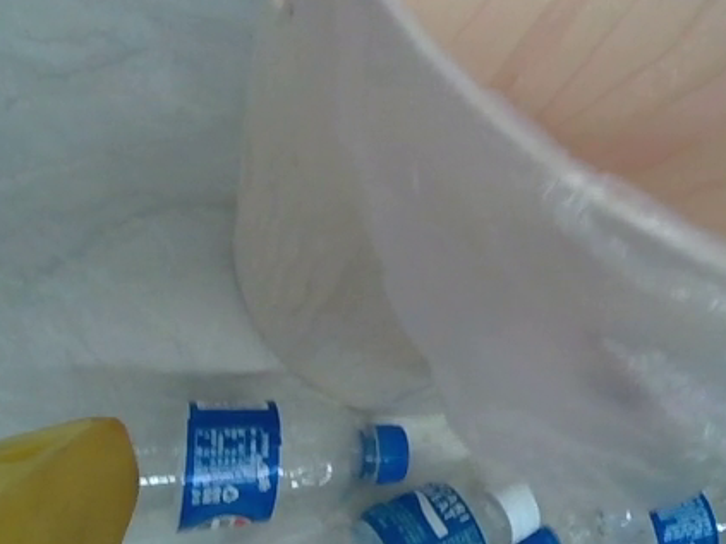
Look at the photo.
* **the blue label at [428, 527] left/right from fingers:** 2 centimetres left.
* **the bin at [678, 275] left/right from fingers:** 4 centimetres right.
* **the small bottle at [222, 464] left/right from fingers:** 11 centimetres left.
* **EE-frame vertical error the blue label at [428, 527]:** 21 centimetres down.
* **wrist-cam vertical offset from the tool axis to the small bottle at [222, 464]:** 17 centimetres down.
